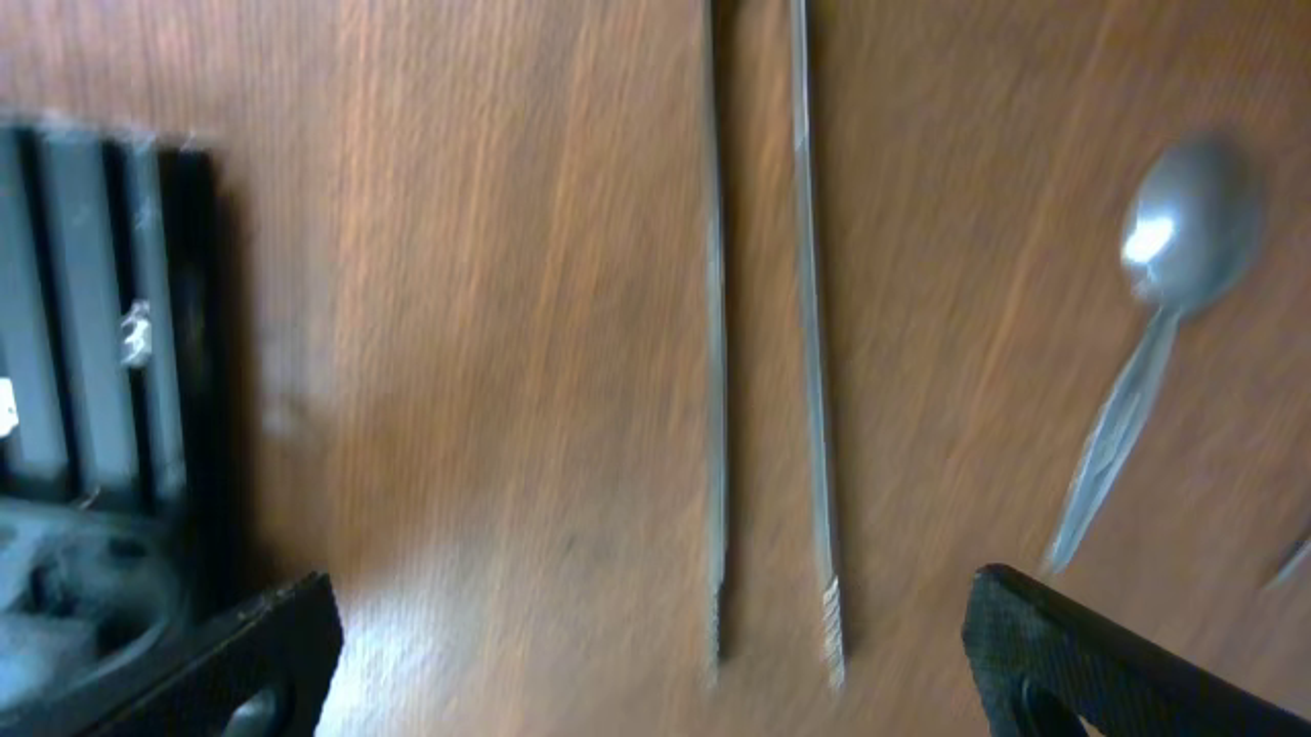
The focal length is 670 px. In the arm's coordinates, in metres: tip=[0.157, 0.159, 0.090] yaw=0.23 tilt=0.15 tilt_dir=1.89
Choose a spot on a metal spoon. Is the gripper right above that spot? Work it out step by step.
Metal spoon: at (1195, 213)
Going straight down, the gripper lands at: (660, 380)
Error right in the image: about 0.142 m
Error up in the image: about 0.049 m
Image right, in the arm's axes = (cos(yaw), sin(yaw)) = (cos(0.23), sin(0.23)) = (0.974, 0.228)
Image up, in the arm's axes = (-sin(yaw), cos(yaw)) = (-0.228, 0.974)
Move = error right * image right + error up * image up = 0.142 * (0.974, 0.228) + 0.049 * (-0.228, 0.974) = (0.127, 0.080) m
New position = tip + move = (0.157, 0.159) + (0.127, 0.080) = (0.284, 0.239) m
Length of the move = sqrt(0.127^2 + 0.080^2) = 0.150 m
Lined up (within 0.02 m)? 0.150 >= 0.02, so no
